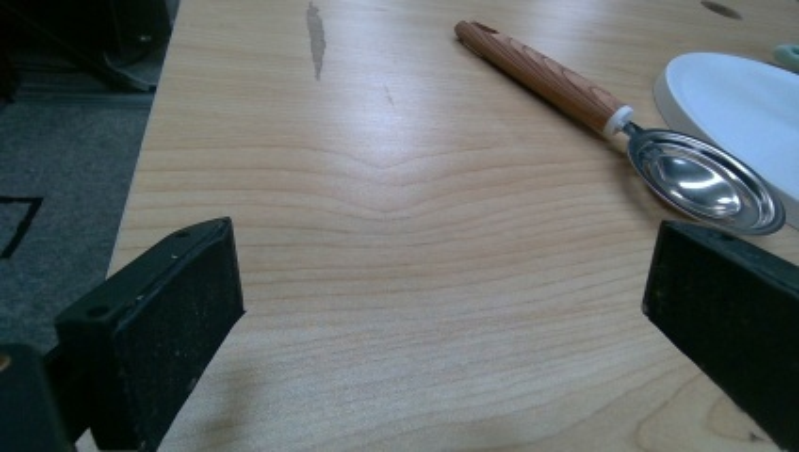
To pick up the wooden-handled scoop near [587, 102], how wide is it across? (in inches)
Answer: 0.8 inches
